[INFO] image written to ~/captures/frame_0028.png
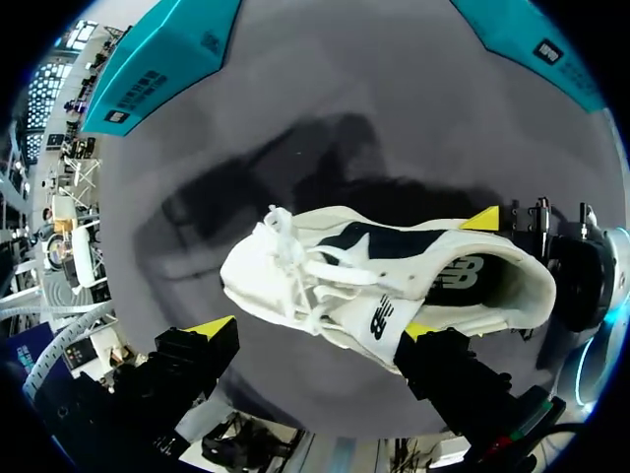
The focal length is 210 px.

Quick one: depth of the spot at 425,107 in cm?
16.4

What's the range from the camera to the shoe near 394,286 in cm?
10.4

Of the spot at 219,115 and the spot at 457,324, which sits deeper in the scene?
spot at 219,115

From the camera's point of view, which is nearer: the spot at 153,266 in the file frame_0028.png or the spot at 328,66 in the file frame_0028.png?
spot at 328,66 in the file frame_0028.png

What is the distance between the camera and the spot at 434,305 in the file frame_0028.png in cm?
15.2

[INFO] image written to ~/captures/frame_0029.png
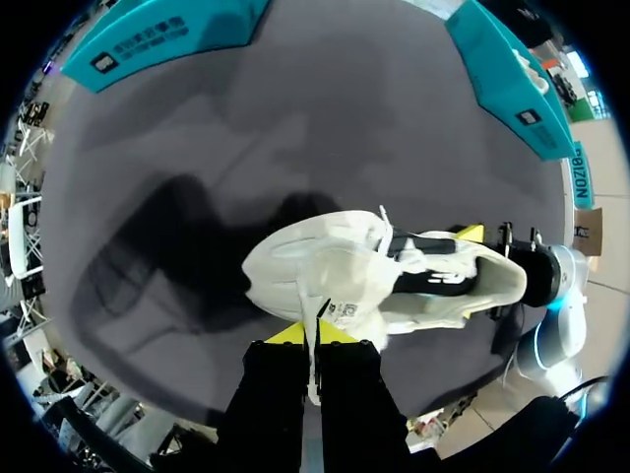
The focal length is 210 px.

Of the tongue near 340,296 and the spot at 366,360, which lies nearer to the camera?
spot at 366,360

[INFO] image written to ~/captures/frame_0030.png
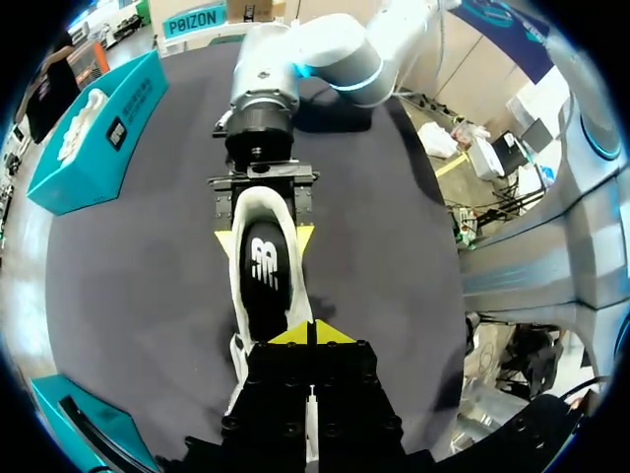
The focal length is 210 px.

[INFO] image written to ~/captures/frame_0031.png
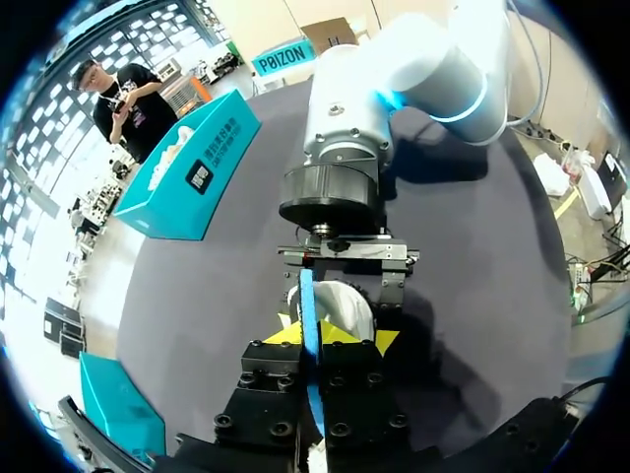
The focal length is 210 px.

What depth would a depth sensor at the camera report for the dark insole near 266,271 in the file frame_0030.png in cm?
23.2

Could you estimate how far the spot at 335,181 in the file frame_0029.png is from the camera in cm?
21.9

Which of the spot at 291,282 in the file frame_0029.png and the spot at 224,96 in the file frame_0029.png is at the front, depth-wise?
spot at 291,282 in the file frame_0029.png

